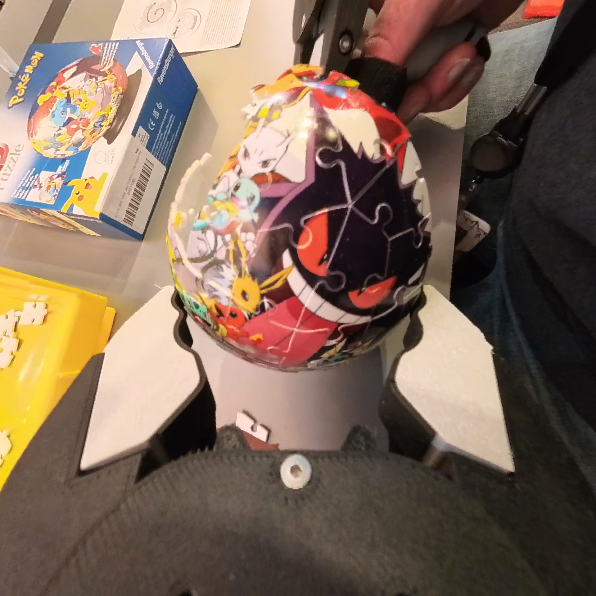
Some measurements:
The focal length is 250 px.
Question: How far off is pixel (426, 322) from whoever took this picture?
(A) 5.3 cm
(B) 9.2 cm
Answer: (B) 9.2 cm

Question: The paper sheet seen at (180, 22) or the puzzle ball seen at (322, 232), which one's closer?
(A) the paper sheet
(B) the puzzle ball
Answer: (B) the puzzle ball

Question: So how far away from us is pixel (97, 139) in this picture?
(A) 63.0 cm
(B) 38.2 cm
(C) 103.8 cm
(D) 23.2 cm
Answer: (D) 23.2 cm

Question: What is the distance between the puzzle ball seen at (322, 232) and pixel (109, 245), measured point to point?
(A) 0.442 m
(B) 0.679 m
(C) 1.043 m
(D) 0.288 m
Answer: (D) 0.288 m

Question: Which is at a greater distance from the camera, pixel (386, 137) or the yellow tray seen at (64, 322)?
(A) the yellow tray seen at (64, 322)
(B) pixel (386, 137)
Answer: (A) the yellow tray seen at (64, 322)

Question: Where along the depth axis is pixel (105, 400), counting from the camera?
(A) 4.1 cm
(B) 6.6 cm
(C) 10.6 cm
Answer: (B) 6.6 cm

